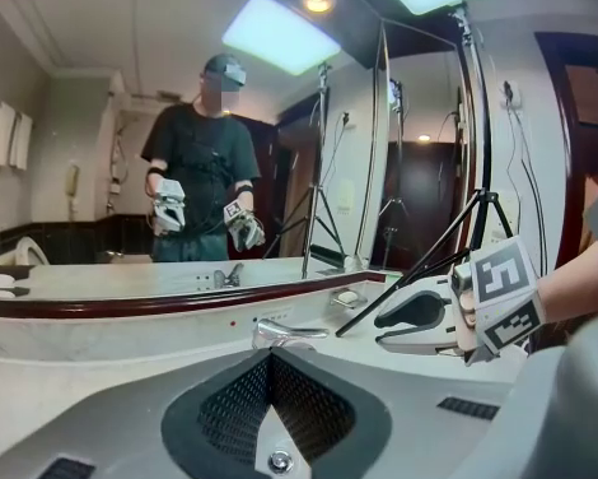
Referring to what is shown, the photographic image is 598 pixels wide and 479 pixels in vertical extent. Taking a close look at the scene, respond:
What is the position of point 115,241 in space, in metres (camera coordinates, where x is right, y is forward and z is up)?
(-1.893, 1.457, 0.005)

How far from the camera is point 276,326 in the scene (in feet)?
0.964

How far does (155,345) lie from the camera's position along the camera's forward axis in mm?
265

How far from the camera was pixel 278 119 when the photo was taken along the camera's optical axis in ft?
5.892

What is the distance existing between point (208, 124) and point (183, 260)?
0.640 meters

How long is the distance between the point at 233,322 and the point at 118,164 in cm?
212.8

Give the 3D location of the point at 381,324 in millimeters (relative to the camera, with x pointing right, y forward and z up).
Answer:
(121, 257, -120)

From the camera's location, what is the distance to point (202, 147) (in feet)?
2.428

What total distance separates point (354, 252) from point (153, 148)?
1.088 m

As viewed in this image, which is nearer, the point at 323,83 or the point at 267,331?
the point at 267,331

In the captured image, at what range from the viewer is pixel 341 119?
1.094 meters

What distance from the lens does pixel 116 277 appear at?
1.741 feet

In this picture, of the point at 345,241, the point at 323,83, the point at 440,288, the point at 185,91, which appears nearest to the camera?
the point at 440,288

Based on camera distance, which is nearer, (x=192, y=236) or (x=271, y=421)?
(x=271, y=421)

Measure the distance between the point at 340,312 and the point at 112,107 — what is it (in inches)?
97.89

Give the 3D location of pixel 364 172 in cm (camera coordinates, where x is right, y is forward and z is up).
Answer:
(36.1, 101.6, 36.3)

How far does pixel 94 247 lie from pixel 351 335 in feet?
6.868

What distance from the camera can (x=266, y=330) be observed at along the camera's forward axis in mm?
286

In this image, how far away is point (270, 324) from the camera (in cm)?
29.7

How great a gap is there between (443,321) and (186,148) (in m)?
0.957

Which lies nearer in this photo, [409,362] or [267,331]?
[267,331]

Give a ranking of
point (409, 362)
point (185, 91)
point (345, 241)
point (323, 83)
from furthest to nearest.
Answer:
point (185, 91)
point (345, 241)
point (323, 83)
point (409, 362)

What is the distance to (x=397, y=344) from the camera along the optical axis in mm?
202
